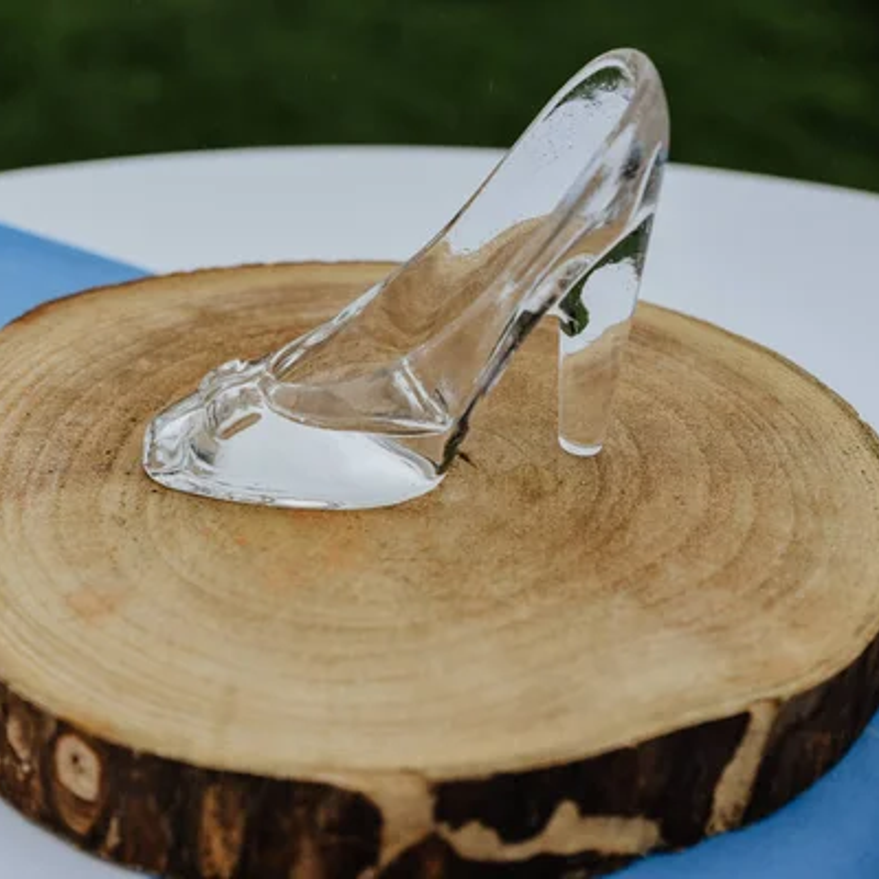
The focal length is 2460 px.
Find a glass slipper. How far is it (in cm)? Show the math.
Location: (447, 321)
Edge pixels: (214, 497), (666, 146)
Span in pixels = √((666 − 214)² + (497 − 146)²) = 572 px
Physical span ≈ 14.5 cm
Distance from the camera = focal length × physical span / span in pixels = 2460 × 14.5 / 572 = 62.4 cm
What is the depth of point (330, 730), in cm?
52.5
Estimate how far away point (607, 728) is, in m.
0.53
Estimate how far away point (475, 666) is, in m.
0.54
